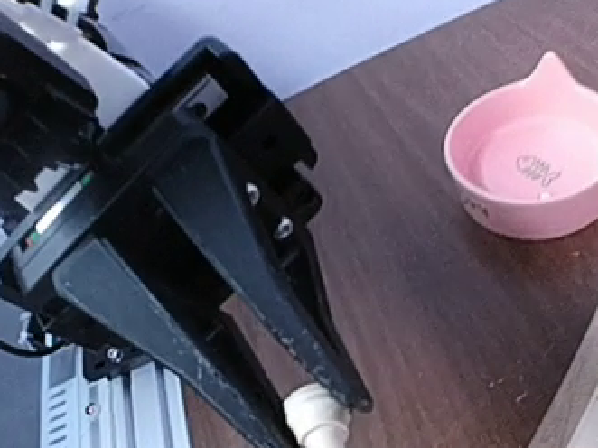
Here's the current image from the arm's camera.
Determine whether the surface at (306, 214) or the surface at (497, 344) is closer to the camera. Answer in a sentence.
In this photo, of the surface at (306, 214) and the surface at (497, 344), the one closer to the camera is the surface at (306, 214).

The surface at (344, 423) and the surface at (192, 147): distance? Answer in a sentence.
In the real scene, the surface at (344, 423) and the surface at (192, 147) are separated by 7.9 cm, point to point.

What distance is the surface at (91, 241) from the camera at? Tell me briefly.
The camera depth at the surface at (91, 241) is 15.7 cm.

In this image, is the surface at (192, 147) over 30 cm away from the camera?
No.

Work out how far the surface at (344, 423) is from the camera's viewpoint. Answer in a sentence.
From the look of it, the surface at (344, 423) is 14.1 cm from the camera.

